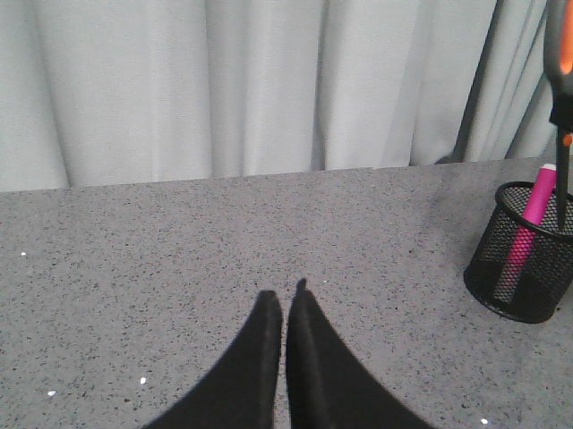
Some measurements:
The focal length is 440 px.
### closest to cam between point [21, 176] and point [330, 376]? Return JSON.
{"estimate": "point [330, 376]"}

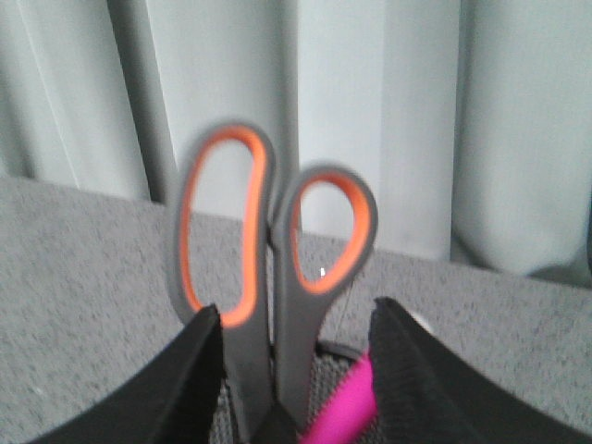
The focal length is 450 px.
### closest to cam between point [346, 355] and point [39, 43]? Return JSON.
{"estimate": "point [346, 355]"}

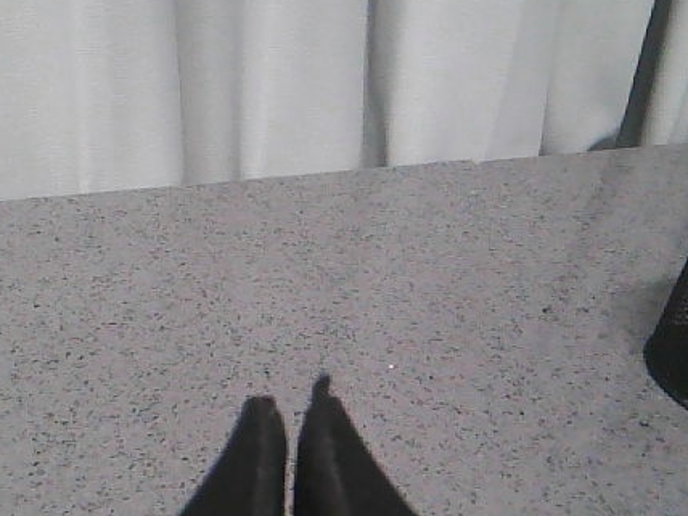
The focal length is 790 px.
### closest to cam between point [23, 66] and point [483, 37]? Return JSON.
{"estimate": "point [23, 66]"}

